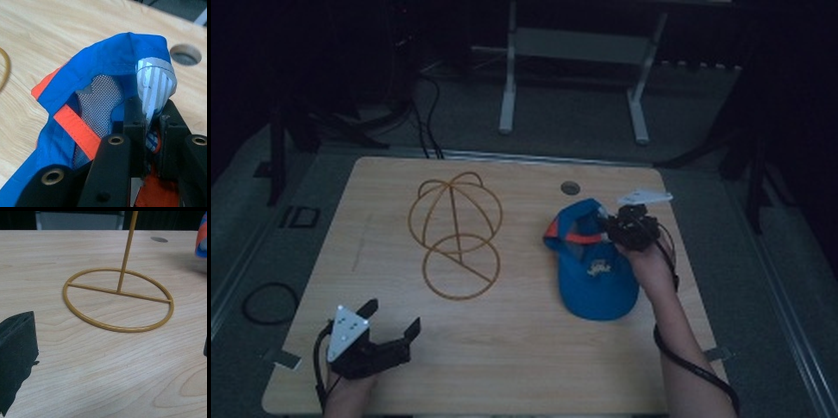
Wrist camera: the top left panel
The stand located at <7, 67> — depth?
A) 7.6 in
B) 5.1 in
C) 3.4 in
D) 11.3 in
D
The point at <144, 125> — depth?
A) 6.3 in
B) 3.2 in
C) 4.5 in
B
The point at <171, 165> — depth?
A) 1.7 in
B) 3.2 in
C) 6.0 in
B
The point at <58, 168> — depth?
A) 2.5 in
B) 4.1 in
A
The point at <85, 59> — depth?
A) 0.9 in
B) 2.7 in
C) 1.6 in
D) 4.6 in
D
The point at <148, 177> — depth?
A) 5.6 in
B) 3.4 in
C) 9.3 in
B
